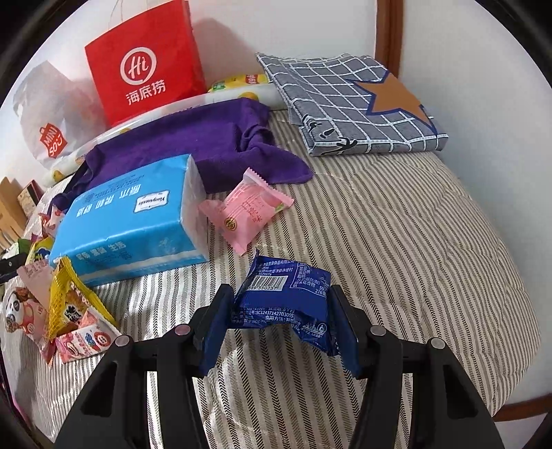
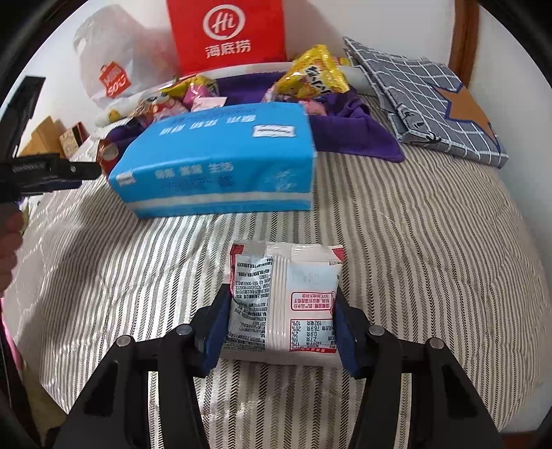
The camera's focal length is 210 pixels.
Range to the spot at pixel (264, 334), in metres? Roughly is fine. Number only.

0.09

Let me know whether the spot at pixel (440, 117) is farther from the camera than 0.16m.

Yes

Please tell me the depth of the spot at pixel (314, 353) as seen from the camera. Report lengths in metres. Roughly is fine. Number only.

0.09

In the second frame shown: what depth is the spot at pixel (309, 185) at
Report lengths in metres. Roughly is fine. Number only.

0.13

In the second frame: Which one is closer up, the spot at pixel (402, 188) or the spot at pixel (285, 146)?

spot at pixel (285, 146)

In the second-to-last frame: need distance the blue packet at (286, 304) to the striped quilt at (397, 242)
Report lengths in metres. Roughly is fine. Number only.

0.13

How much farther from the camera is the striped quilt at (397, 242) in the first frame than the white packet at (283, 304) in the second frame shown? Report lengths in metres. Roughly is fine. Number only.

0.07

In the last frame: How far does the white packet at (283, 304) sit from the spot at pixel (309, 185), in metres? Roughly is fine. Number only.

0.08

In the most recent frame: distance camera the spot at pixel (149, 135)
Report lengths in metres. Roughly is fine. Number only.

0.14

